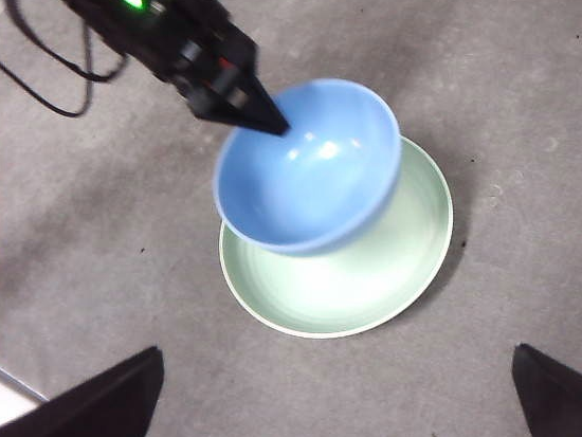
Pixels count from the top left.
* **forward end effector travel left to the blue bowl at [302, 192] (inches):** 10.3
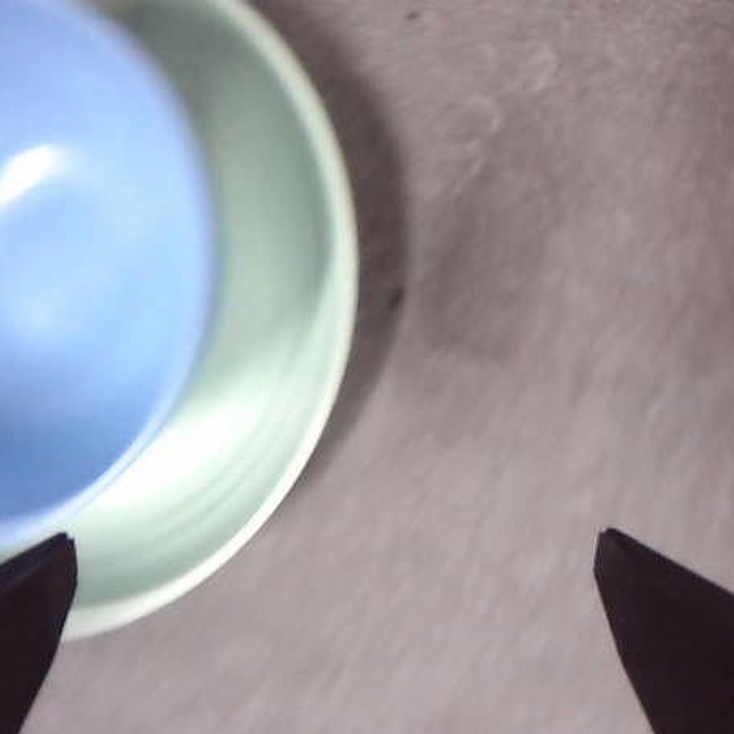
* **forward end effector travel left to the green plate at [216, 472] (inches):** 3.7
